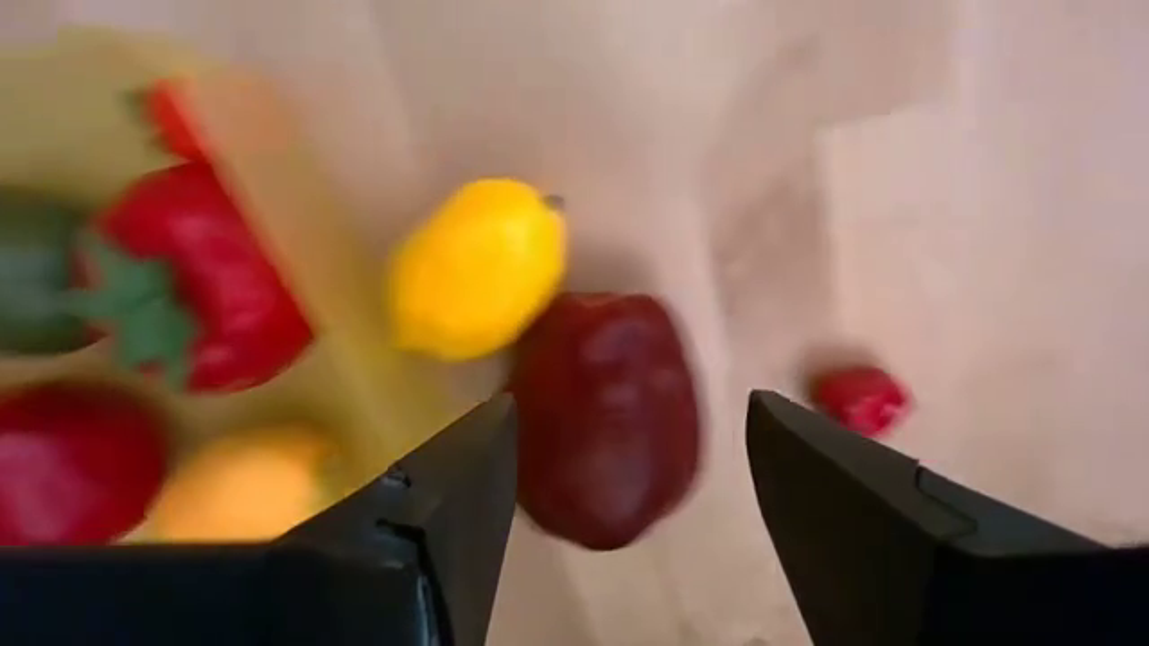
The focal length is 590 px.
Q: position of the yellow lemon wrt camera, x right, y down, z forward, units cm?
A: (-3.2, -1.8, 18.3)
